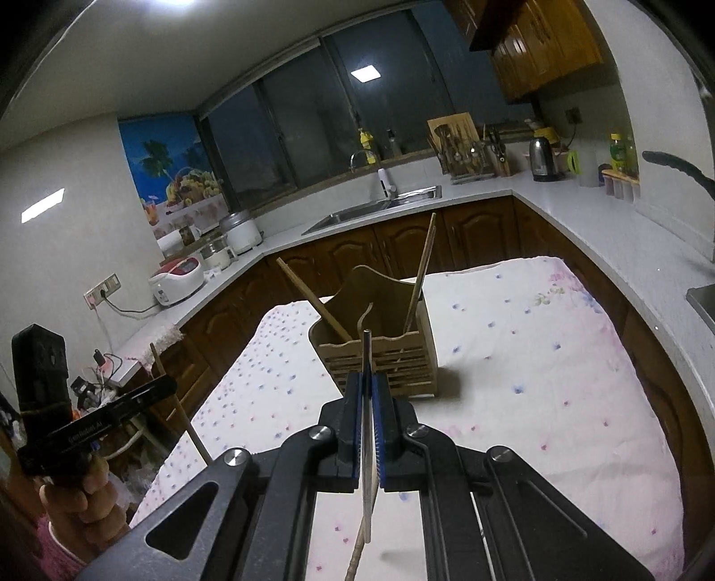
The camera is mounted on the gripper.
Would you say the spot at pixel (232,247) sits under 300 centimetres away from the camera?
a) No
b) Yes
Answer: b) Yes
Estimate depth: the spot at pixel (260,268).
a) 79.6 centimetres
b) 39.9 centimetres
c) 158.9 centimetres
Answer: c) 158.9 centimetres
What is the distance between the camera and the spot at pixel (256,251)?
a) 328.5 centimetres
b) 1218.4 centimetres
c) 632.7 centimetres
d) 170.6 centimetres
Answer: d) 170.6 centimetres
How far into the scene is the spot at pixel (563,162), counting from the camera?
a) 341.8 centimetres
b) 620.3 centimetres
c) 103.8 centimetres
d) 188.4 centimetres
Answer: c) 103.8 centimetres
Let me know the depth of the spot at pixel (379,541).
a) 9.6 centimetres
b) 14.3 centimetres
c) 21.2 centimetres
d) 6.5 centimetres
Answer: c) 21.2 centimetres
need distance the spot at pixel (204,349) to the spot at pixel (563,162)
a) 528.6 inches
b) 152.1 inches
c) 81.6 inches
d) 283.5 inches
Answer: c) 81.6 inches
